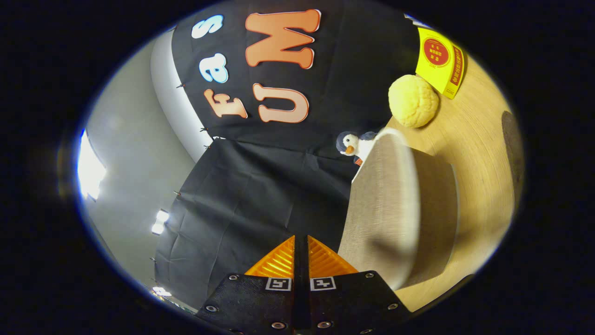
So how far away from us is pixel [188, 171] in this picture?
Around 2.053 m.

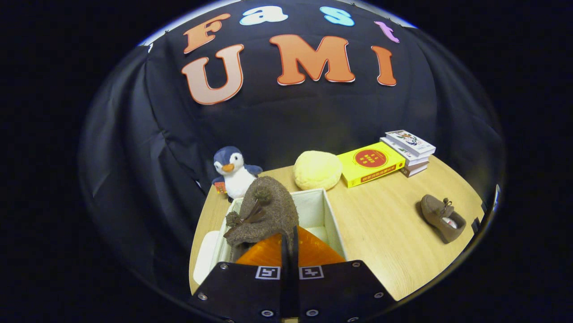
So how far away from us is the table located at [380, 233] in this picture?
Around 0.291 m.

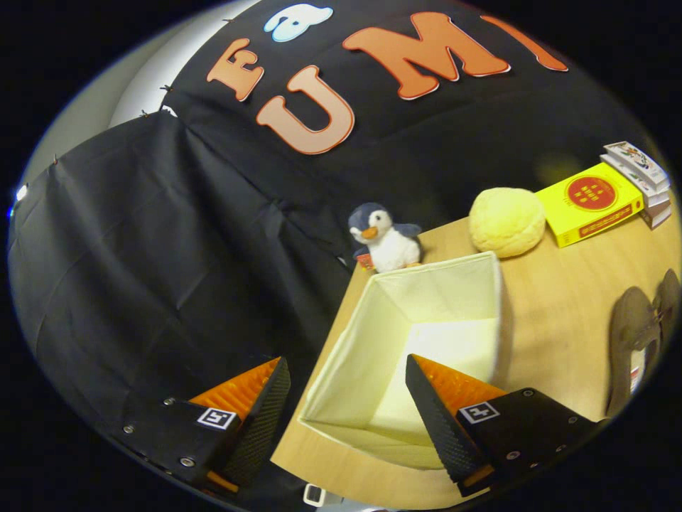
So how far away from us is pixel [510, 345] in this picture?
Around 0.248 m.

